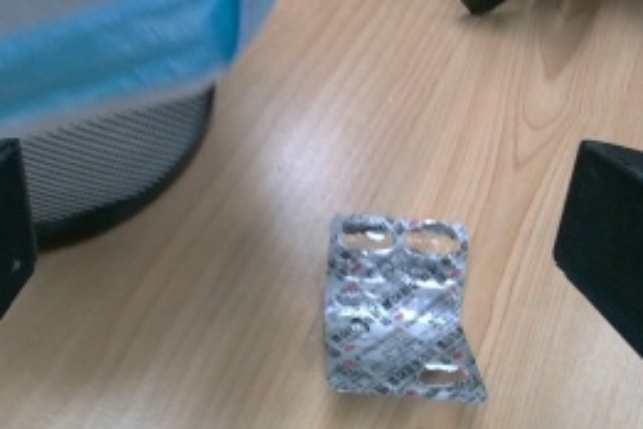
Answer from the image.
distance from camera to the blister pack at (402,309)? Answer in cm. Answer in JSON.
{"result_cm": 22.6}

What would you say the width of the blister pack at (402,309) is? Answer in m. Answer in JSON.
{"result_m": 0.058}

